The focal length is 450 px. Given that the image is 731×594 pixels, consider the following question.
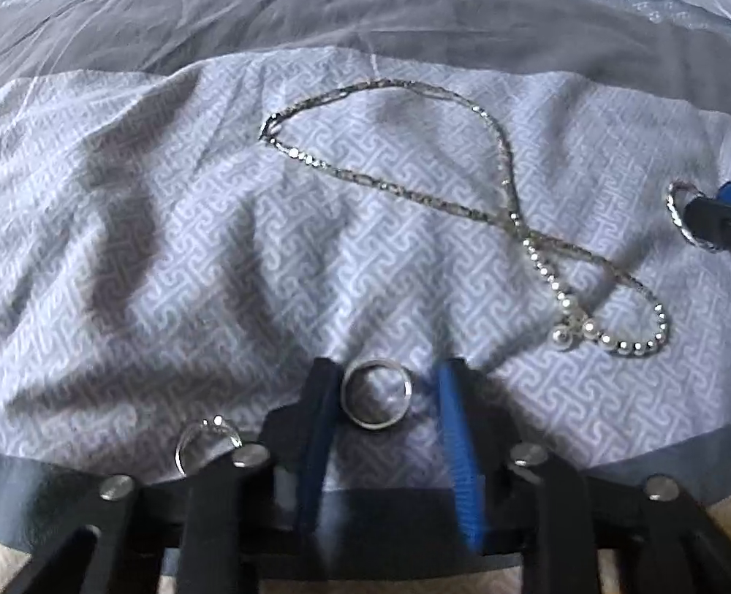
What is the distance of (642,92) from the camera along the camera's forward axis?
0.645 feet

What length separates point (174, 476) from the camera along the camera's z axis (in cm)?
9.5

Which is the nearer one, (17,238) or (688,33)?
(17,238)

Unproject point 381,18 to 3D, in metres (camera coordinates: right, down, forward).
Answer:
(0.007, -0.147, 0.205)

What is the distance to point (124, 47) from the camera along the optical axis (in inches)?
7.14

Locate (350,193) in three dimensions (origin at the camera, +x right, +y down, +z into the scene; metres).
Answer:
(-0.005, -0.033, 0.141)

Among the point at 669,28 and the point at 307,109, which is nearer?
the point at 307,109

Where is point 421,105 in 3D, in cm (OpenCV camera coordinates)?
(2.2, -7.6, 16.6)

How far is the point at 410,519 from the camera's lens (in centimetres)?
9.8

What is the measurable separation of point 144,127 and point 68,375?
0.334 ft

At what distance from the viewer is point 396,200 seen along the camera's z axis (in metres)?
0.140

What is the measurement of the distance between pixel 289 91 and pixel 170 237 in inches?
3.17

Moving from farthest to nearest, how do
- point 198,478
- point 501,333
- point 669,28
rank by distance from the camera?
point 669,28 > point 501,333 > point 198,478

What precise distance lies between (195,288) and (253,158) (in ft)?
0.175

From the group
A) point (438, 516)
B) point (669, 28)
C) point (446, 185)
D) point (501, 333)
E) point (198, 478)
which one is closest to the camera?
point (198, 478)

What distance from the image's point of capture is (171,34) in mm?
189

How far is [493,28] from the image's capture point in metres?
0.210

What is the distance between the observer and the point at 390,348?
11.7 cm

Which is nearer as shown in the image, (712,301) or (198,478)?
(198,478)

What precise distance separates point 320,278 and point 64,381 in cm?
7.6

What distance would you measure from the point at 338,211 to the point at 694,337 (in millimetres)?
126

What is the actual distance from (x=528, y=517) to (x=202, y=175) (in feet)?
0.449

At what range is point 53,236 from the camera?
4.60 inches
